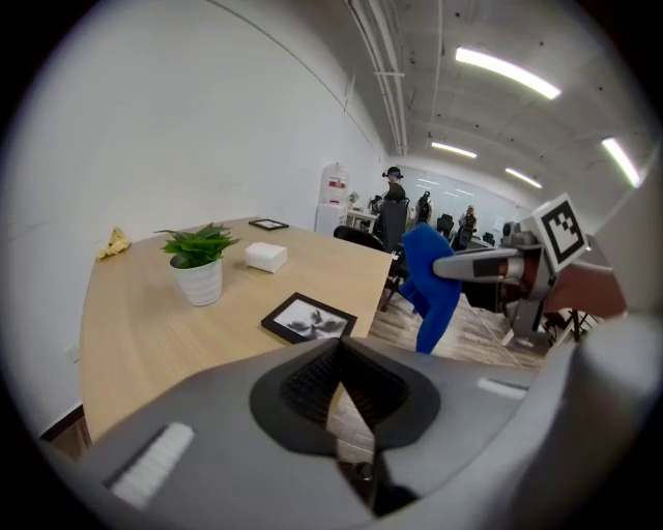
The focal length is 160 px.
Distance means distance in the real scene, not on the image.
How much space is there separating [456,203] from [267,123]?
16.195 ft

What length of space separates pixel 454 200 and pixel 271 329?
17.349 feet

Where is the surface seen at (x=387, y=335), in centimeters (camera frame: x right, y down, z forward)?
(47.1, 61.8, 122.2)

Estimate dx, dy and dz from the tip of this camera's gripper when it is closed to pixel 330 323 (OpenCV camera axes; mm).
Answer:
(-11, 61, 175)

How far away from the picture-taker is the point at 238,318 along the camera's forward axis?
0.261m

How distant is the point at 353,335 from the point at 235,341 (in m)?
0.205

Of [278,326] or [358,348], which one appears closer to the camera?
[358,348]

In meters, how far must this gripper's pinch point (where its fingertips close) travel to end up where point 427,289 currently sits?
0.129

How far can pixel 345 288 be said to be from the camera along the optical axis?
0.417 meters

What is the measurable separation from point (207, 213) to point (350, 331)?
0.982 meters

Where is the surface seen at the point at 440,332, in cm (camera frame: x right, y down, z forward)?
(12.8, 8.3, 15.5)

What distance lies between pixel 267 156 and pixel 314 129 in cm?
66.2

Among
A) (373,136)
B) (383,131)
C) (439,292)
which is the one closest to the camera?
(439,292)

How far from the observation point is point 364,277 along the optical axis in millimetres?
484

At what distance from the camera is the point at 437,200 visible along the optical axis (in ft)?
12.527

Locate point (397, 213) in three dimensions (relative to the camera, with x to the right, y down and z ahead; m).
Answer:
(0.659, -0.509, 1.490)

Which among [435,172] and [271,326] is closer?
[271,326]

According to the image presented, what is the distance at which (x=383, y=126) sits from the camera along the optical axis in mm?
2967

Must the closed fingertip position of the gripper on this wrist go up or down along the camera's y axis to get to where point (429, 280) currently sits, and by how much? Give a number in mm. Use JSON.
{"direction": "up", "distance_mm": 33}

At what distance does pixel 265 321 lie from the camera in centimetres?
26.0

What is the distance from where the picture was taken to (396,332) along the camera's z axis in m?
1.261

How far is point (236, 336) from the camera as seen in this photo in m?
0.225

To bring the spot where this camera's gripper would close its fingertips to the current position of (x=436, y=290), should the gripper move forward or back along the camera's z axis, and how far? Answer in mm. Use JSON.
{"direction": "forward", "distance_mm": 57}

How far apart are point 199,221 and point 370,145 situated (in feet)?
10.500

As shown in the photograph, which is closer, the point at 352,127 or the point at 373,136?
the point at 352,127

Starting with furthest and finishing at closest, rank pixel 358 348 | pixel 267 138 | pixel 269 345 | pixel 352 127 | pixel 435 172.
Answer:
1. pixel 435 172
2. pixel 352 127
3. pixel 267 138
4. pixel 269 345
5. pixel 358 348

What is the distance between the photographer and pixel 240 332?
23.5cm
